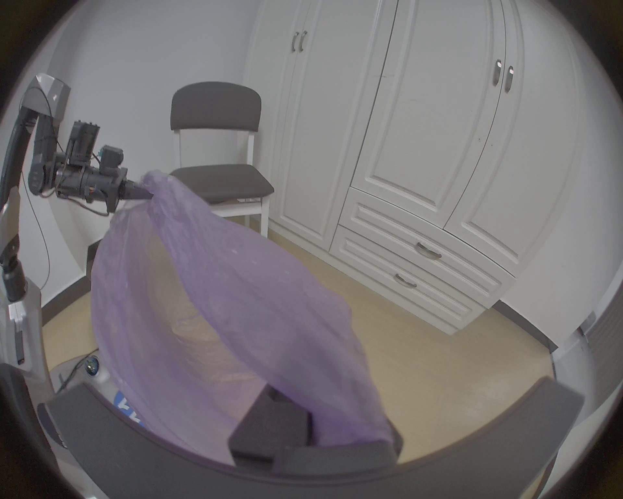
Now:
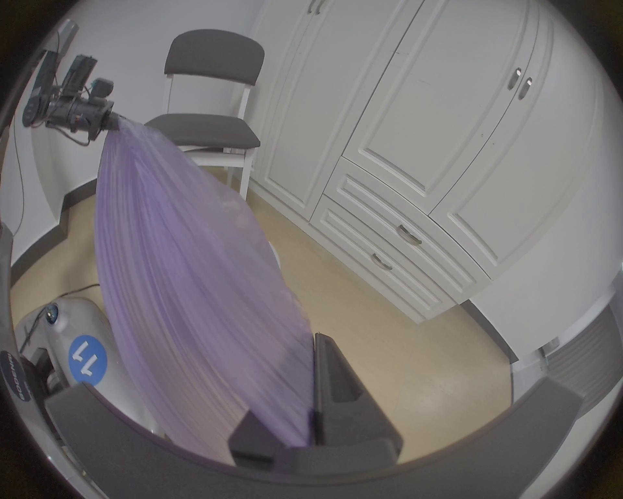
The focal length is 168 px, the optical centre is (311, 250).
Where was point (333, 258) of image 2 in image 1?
[357, 284]
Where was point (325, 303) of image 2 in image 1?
[356, 330]
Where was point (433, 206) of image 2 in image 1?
[446, 219]
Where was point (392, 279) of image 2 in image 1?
[418, 296]
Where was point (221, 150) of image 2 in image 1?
[237, 201]
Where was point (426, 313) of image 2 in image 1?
[458, 323]
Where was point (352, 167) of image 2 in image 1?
[362, 195]
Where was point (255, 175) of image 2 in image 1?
[271, 214]
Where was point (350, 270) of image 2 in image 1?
[376, 293]
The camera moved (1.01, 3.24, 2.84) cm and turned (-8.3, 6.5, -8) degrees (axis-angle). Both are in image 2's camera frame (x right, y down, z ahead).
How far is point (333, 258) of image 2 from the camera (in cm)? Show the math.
In image 1: (357, 284)
Lens distortion: small
Without the rotation = (357, 284) rotated by (8.3, -6.5, 8) degrees = (333, 263)
Parallax in y = 263 - 258 = 5 px, too small to triangulate
Depth: about 86.7 cm
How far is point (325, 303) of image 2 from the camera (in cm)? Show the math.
In image 1: (356, 330)
Lens distortion: too large to triangulate
Depth: about 67.2 cm
